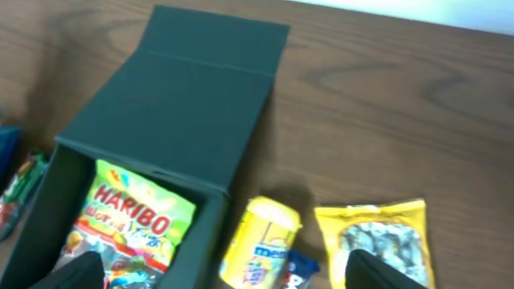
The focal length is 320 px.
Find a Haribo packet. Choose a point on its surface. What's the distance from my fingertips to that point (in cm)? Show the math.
Where the fingertips would meet: at (219, 275), depth ≈ 9.5 cm
Haribo packet: at (134, 220), depth ≈ 37.2 cm
Forward = object depth − fingertip depth = 37.2 − 9.5 = 27.7 cm
Right of the fingertips ≈ -9.9 cm
Down from the fingertips ≈ 3.7 cm
Total distance = √(forward² + right² + down²) = √(27.7² + (-9.9)² + 3.7²) = 29.6 cm
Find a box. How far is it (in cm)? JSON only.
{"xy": [167, 119], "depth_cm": 36.2}
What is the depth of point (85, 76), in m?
0.463
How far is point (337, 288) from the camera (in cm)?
31.4
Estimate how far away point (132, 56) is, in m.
0.443
